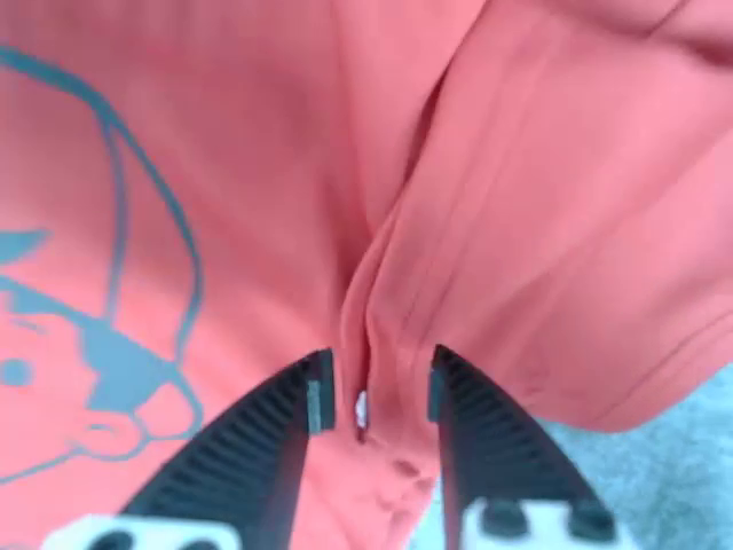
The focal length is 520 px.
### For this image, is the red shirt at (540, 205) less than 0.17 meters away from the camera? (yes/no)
Yes.

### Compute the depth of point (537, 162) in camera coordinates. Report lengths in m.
~0.118 meters.

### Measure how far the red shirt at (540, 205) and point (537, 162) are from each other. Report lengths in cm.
~1.0 centimeters.

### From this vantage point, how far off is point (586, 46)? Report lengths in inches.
~4.3 inches.

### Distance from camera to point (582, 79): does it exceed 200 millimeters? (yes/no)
No.

